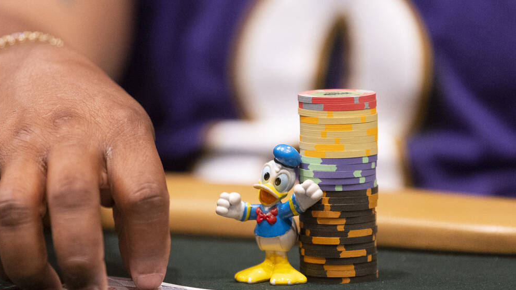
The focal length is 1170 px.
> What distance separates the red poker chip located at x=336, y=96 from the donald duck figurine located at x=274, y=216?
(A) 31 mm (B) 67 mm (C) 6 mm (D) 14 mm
B
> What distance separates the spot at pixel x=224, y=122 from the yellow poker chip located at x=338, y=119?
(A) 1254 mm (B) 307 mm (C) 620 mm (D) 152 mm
B
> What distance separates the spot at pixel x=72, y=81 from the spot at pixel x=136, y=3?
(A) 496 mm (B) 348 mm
B
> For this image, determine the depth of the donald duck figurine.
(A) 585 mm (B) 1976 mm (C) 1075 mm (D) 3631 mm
A
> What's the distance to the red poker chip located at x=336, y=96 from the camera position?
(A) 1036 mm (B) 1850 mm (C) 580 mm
C
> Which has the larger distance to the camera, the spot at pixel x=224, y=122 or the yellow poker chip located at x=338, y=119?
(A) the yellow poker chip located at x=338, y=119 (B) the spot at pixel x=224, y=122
B
